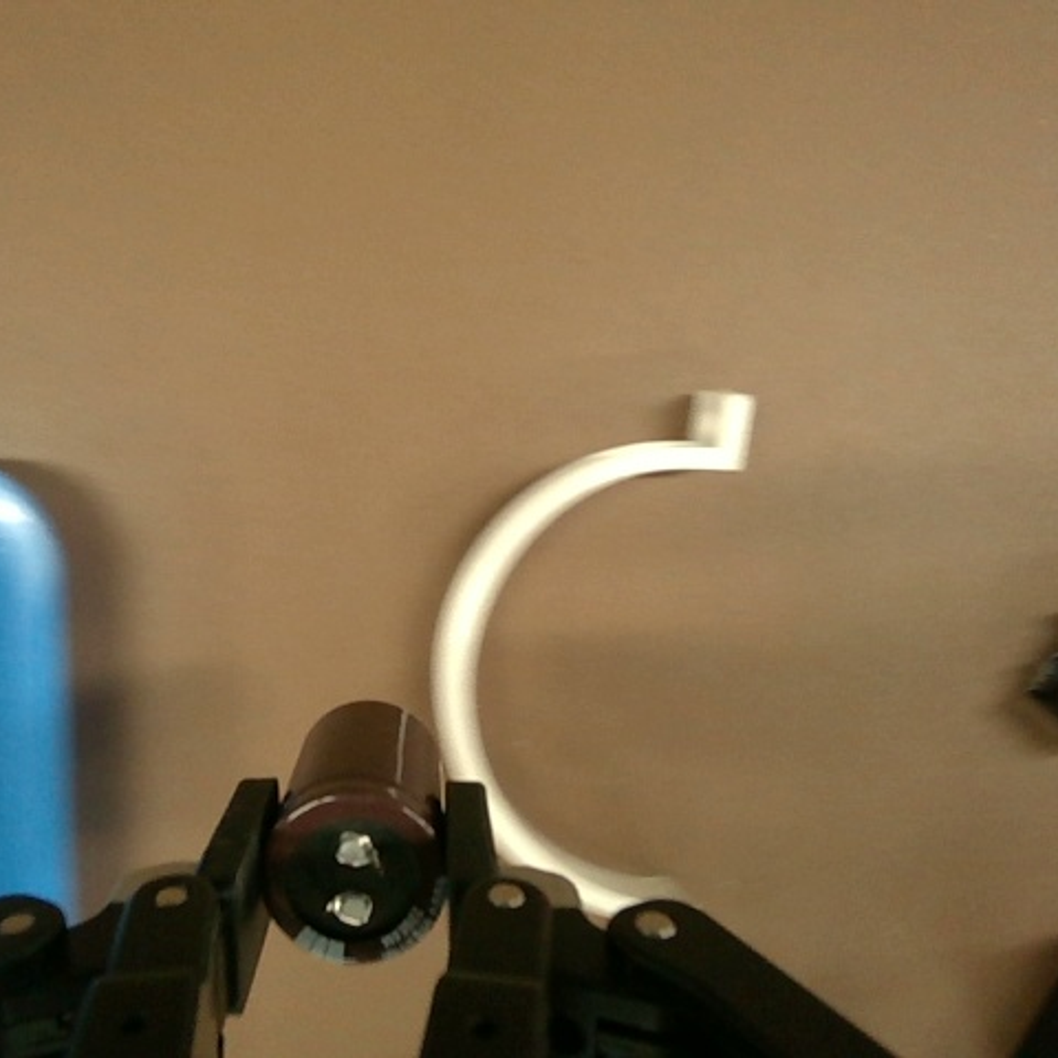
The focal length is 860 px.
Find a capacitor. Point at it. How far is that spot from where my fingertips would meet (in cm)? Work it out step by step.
Where the fingertips would meet: pixel (358, 861), depth ≈ 16.4 cm
Capacitor: pixel (353, 858), depth ≈ 13.7 cm
Forward = object depth − fingertip depth = 13.7 − 16.4 = -2.7 cm
Right of the fingertips ≈ 0.1 cm
Down from the fingertips ≈ -1.1 cm
Total distance = √(forward² + right² + down²) = √((-2.7)² + 0.1² + (-1.1)²) = 2.9 cm
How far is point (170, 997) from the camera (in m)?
0.089
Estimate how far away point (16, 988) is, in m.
0.103
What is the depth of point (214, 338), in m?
0.284
